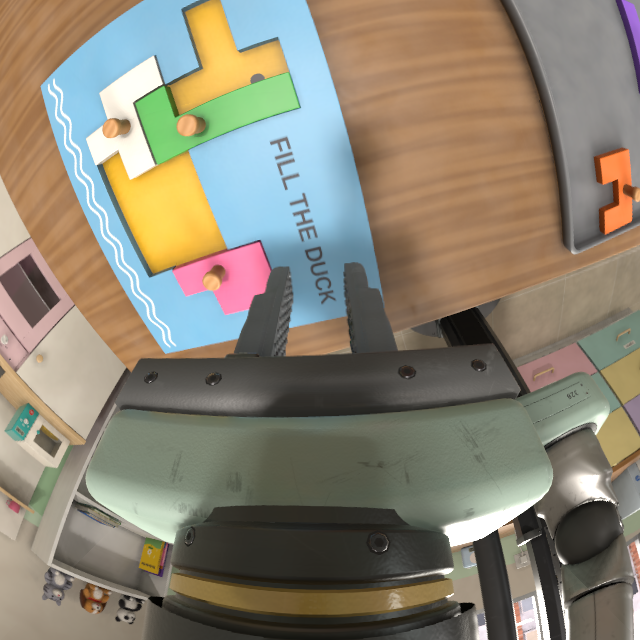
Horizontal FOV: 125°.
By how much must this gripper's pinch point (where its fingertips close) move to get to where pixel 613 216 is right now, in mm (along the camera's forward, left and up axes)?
(17, -303, 84)

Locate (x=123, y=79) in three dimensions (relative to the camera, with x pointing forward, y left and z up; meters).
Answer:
(0.127, 0.144, 0.176)

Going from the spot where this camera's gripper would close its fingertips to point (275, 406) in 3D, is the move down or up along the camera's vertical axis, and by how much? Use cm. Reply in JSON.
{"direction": "down", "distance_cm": 4.2}

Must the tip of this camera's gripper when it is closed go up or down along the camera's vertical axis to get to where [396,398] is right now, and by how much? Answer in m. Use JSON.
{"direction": "down", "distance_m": 0.040}

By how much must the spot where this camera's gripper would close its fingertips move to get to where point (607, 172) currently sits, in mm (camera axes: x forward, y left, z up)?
(-7, -274, 118)

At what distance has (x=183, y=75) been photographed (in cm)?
13.6

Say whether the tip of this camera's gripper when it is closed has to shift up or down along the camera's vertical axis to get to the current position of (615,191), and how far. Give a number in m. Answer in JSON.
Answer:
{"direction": "up", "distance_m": 0.109}

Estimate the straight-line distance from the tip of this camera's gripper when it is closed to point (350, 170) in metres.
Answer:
0.084

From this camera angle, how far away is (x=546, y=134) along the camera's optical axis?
161 millimetres

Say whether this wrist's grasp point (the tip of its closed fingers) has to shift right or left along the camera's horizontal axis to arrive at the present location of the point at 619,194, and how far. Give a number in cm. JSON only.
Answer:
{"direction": "right", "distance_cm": 30.4}

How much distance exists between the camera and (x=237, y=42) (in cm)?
12.5

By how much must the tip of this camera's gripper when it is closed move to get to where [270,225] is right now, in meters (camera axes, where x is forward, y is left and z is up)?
(0.043, 0.035, 0.047)

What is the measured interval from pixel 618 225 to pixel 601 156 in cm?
8.2

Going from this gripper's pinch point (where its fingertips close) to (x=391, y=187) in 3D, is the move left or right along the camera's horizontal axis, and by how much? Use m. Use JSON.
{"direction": "right", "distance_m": 0.056}

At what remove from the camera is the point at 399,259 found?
241 millimetres

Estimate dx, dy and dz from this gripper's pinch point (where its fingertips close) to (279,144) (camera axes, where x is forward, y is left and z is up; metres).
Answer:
(0.008, 0.026, 0.095)

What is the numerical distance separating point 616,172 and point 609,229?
0.062 m

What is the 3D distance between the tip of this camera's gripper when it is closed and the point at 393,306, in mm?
128

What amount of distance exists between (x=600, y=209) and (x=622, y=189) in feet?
0.128

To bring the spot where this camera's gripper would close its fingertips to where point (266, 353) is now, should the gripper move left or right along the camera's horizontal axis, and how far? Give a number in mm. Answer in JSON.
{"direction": "left", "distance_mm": 17}
